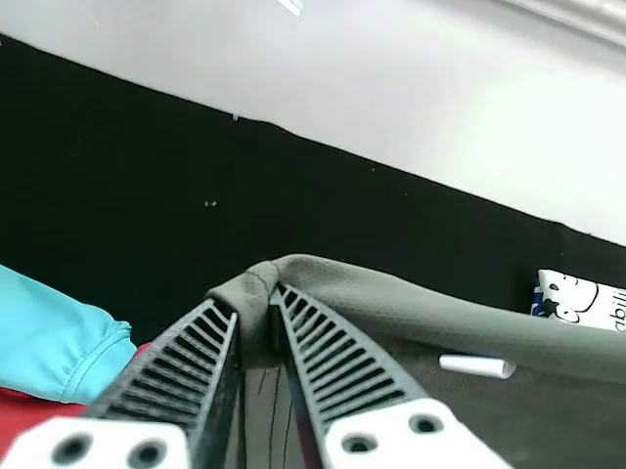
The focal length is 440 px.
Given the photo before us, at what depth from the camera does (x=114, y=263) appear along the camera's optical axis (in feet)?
1.510

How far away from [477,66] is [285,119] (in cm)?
25.3

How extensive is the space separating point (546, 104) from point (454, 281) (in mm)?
269

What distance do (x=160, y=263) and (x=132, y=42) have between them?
28.5 cm

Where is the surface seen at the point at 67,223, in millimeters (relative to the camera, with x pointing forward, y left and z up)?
(467, 258, 12)

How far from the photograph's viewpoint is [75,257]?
45.5cm

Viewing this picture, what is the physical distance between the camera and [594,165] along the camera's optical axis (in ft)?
1.937

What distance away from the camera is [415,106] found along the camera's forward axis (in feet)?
1.898

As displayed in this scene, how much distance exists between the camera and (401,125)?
588mm

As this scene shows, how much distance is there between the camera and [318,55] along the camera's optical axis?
0.556 meters

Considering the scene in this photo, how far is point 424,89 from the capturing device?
0.571 meters

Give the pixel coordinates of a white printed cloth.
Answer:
[582,298]

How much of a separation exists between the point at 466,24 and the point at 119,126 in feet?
1.423

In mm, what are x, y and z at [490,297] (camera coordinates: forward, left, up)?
(498, -199, -70)

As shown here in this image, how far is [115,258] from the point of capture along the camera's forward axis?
46.3 cm
